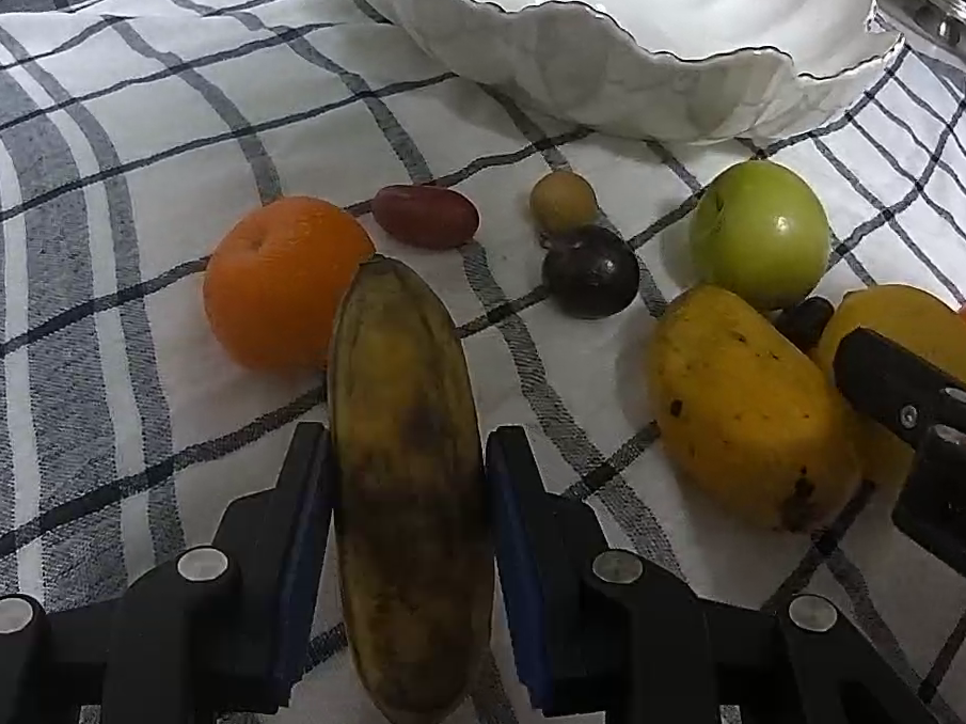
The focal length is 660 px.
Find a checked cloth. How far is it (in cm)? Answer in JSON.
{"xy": [43, 300], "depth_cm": 18.7}
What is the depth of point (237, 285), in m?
0.155
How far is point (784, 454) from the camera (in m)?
0.131
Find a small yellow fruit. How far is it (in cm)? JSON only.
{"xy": [563, 199], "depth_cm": 20.9}
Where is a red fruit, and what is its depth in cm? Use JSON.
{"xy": [424, 215], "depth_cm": 20.5}
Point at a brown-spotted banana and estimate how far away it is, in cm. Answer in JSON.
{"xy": [411, 479], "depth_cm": 10.3}
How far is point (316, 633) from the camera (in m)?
0.131
